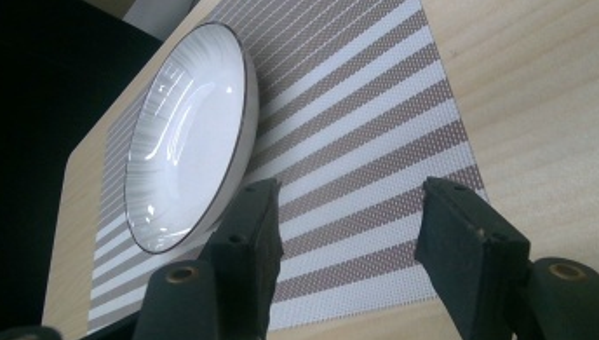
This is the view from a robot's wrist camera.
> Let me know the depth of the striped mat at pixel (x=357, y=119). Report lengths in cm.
21.0 cm
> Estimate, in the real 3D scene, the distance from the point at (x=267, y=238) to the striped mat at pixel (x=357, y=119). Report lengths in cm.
13.8 cm
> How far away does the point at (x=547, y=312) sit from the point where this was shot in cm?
5.8 cm
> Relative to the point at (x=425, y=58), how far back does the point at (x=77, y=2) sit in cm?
120.9 cm
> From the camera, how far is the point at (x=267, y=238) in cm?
8.5 cm
